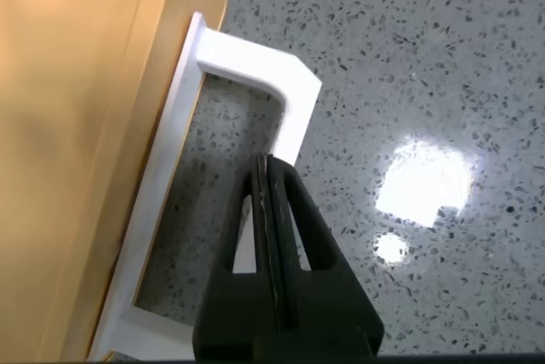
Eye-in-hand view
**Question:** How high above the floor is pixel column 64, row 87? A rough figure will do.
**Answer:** Approx. 7 centimetres.

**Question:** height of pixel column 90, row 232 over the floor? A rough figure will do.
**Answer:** Approx. 7 centimetres.

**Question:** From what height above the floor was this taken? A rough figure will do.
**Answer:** Approx. 18 centimetres.

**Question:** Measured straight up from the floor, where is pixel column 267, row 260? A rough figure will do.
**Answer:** Approx. 8 centimetres.

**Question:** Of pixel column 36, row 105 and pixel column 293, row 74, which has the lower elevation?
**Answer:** Pixel column 293, row 74.

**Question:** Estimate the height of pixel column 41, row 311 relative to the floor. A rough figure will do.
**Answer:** Approx. 7 centimetres.

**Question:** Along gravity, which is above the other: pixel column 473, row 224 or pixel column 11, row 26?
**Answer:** Pixel column 11, row 26.

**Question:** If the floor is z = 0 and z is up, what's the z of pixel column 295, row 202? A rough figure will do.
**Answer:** Approx. 6 centimetres.

